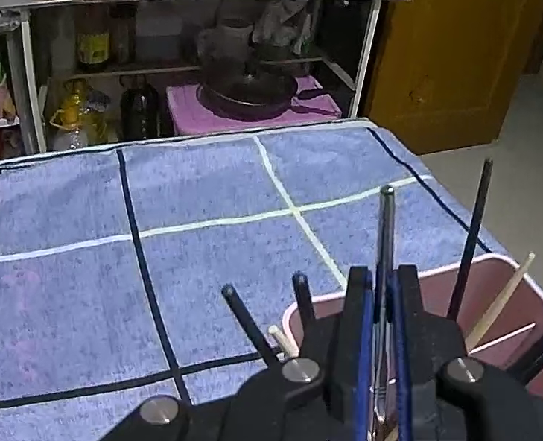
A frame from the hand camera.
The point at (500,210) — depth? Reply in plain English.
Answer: It's 1.63 m away.
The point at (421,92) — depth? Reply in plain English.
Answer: It's 1.62 m away.
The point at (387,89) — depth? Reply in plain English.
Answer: It's 1.57 m away.
